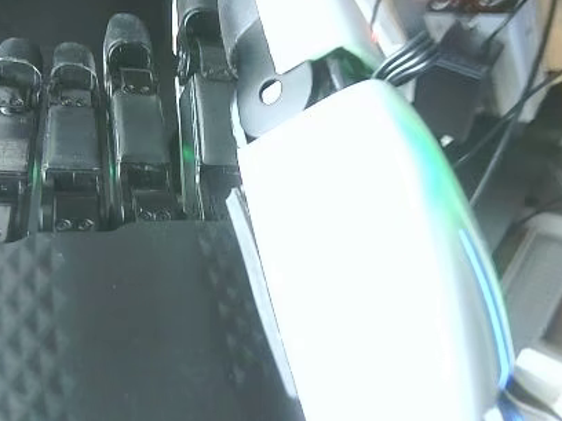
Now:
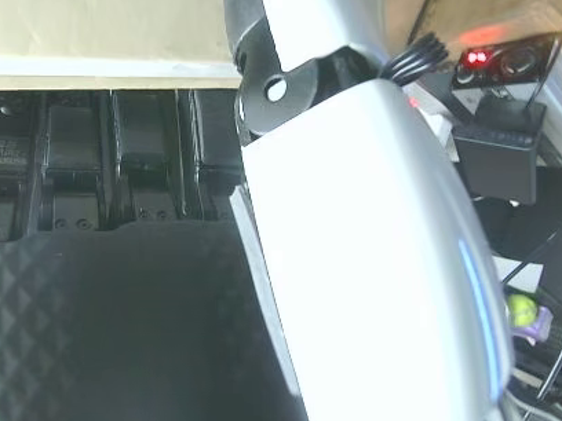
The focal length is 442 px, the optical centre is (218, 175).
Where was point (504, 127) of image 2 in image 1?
[465, 54]
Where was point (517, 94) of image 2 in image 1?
[483, 26]
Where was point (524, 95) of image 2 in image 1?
[489, 29]
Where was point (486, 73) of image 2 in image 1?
[460, 2]
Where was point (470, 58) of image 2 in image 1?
out of view
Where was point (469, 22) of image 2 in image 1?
out of view
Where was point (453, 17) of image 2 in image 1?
out of view
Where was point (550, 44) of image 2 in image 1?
out of view
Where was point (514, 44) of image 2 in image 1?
out of view
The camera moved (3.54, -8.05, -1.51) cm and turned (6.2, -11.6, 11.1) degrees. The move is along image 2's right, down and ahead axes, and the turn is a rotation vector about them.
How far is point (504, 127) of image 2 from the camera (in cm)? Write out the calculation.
In image 1: (465, 54)
Lens distortion: too large to triangulate
Estimated depth ~ 39.4 cm
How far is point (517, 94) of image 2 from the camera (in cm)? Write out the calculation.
In image 1: (483, 26)
Lens distortion: too large to triangulate
Estimated depth ~ 38.3 cm
